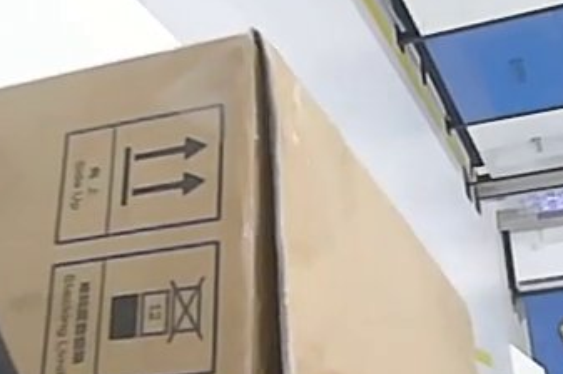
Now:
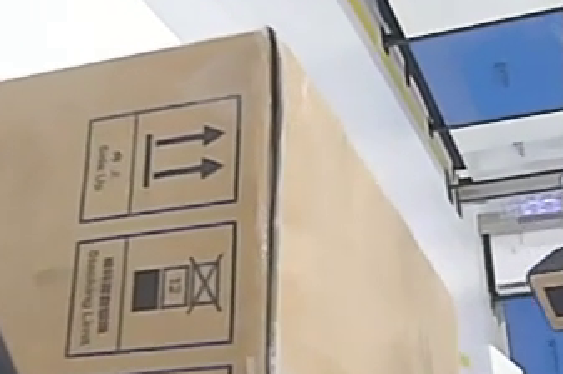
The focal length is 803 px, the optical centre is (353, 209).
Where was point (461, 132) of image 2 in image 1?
[479, 129]
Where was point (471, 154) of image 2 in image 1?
[489, 150]
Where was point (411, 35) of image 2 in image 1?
[426, 32]
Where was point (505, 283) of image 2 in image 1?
[526, 279]
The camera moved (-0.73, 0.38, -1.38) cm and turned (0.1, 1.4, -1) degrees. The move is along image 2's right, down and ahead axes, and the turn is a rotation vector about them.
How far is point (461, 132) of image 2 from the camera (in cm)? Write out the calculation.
Same point in image 1: (479, 129)
Lens distortion: small
Without the rotation = (479, 129) rotated by (-0.1, -1.4, 1) degrees = (460, 133)
Disparity in x = 460 − 461 = -1 px, too small to triangulate
Depth by eye ≈ 567.6 cm
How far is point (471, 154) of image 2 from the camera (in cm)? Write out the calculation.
Same point in image 1: (489, 150)
Lens distortion: small
Without the rotation = (489, 150) rotated by (-0.1, -1.4, 1) degrees = (470, 154)
Disparity in x = 470 − 471 = -1 px, too small to triangulate
Depth by eye ≈ 606.0 cm
